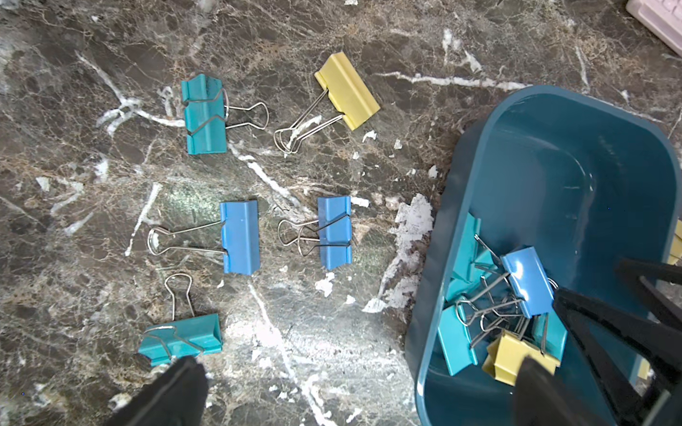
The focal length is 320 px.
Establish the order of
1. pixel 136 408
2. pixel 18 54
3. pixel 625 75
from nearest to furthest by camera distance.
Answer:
pixel 136 408
pixel 18 54
pixel 625 75

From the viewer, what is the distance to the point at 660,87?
0.283m

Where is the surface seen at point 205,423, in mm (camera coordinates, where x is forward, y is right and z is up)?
(271, -106, -155)

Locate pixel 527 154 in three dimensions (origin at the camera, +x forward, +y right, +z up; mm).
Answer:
(273, 164, 49)

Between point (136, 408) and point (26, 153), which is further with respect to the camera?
point (26, 153)

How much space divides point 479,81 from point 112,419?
0.294 metres

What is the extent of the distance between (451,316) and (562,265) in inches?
4.75

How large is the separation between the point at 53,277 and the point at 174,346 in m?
0.100

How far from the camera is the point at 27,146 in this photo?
23.7 cm

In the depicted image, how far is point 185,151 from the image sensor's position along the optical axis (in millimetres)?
248

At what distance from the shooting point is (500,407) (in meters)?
0.279

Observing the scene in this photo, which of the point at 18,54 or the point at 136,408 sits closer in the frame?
the point at 136,408

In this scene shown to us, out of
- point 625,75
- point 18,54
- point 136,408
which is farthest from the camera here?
point 625,75

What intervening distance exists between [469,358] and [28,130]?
36.8 cm

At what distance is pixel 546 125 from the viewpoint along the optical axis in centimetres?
25.0

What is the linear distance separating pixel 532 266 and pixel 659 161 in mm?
116

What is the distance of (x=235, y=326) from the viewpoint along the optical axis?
265 mm

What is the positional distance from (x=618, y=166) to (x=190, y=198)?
347 mm

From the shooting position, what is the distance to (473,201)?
0.892 ft

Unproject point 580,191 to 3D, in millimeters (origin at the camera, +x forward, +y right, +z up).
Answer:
(281, 218, 19)

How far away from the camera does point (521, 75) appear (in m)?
0.269

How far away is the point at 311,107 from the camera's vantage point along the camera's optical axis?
0.250 metres
